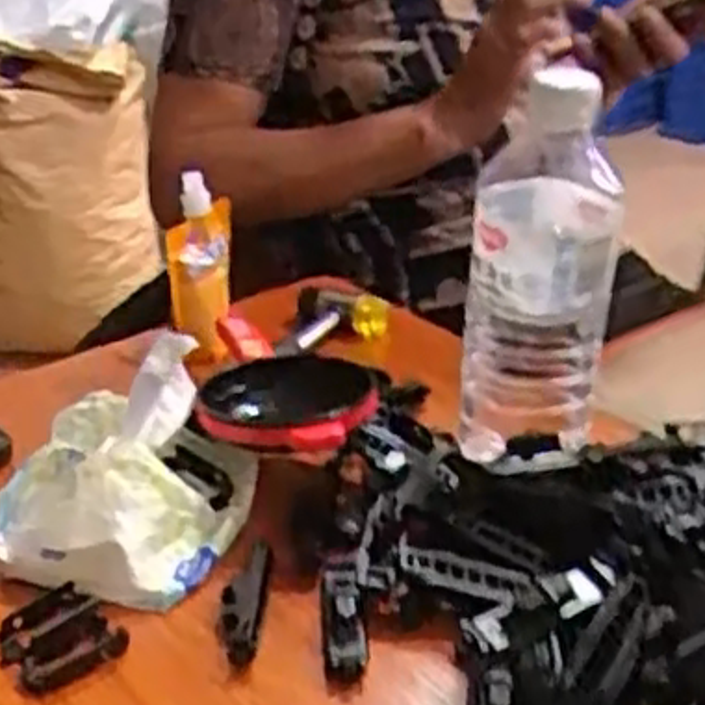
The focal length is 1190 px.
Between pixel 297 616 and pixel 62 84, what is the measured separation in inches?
66.10

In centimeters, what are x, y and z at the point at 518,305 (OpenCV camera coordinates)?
(7.9, -2.2, 57.9)

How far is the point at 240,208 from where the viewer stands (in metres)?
0.959

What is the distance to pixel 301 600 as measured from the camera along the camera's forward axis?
0.550 m

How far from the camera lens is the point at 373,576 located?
540 mm

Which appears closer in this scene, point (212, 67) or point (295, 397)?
point (295, 397)

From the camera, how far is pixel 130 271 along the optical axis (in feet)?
7.201

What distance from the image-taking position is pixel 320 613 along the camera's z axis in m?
0.539

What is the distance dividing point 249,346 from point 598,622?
0.961ft

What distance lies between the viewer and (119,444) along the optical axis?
23.22 inches

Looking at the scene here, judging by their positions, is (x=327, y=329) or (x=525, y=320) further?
(x=327, y=329)

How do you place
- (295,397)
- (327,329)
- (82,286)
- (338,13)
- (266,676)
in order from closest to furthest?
(266,676) → (295,397) → (327,329) → (338,13) → (82,286)

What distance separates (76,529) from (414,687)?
7.05 inches

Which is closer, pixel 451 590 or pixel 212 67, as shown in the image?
pixel 451 590

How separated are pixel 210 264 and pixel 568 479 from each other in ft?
0.911

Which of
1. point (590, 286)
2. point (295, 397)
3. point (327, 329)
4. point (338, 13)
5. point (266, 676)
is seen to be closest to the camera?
point (266, 676)

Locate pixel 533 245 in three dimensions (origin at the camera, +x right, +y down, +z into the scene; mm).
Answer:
(82, -48, 560)

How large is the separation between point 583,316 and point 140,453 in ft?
0.754

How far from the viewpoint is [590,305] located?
594mm

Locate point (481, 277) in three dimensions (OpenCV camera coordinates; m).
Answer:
(0.062, -0.036, 0.591)

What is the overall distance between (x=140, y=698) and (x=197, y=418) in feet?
0.572

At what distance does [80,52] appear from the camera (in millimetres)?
2085

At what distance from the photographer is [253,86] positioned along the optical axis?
3.230ft
